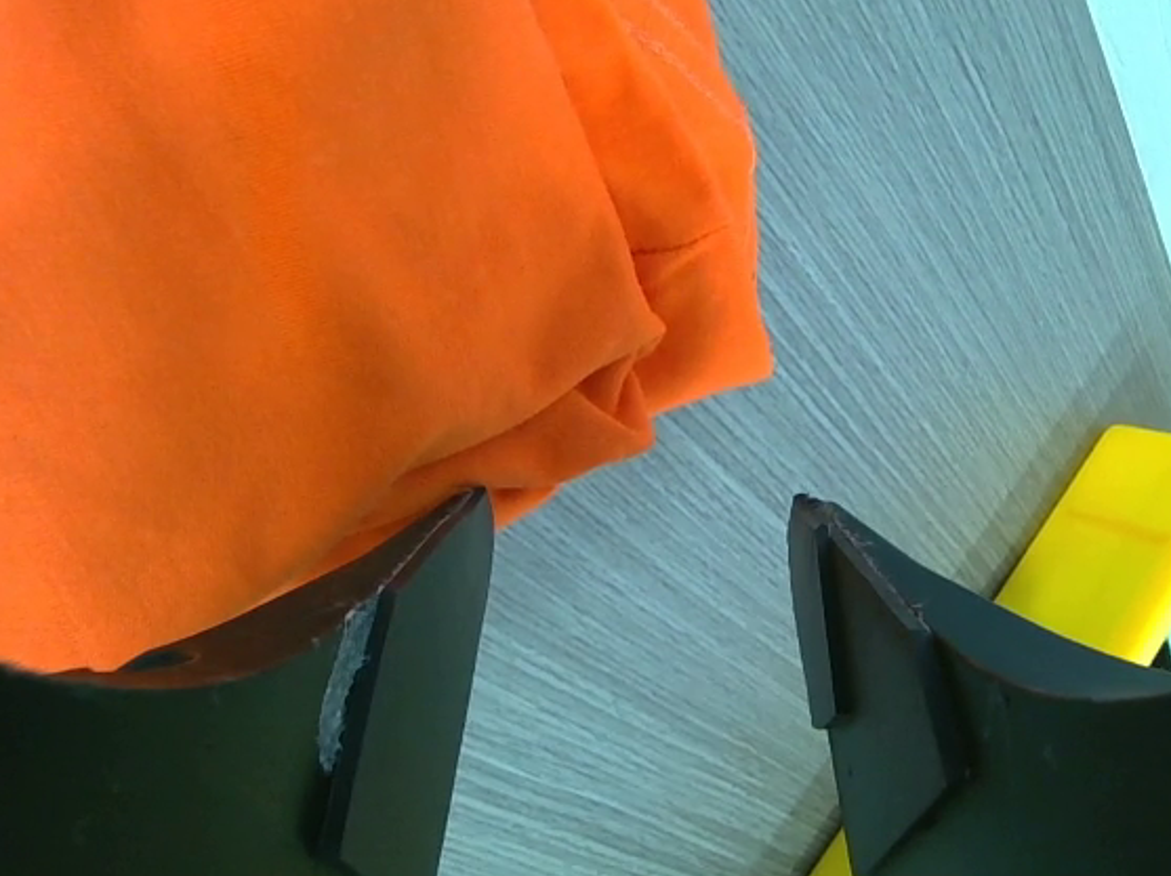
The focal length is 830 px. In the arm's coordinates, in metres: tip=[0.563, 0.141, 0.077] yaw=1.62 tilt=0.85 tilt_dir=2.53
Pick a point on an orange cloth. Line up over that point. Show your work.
Orange cloth: pixel (368, 209)
Spot straight below the gripper: (515, 451)
Offset right in the image ~ -0.043 m
Offset up in the image ~ 0.053 m
Image right, in the arm's axes = (cos(yaw), sin(yaw)) = (cos(1.62), sin(1.62)) = (-0.049, 0.999)
Image up, in the arm's axes = (-sin(yaw), cos(yaw)) = (-0.999, -0.049)
Move = offset right * image right + offset up * image up = -0.043 * (-0.049, 0.999) + 0.053 * (-0.999, -0.049) = (-0.051, -0.046) m
Goal = tip + move = (0.563, 0.141) + (-0.051, -0.046) = (0.512, 0.095) m
Length of the move = sqrt((-0.051)**2 + (-0.046)**2) = 0.069 m
Lined up before moving (within 0.02 m)? 0.069 >= 0.02, so no
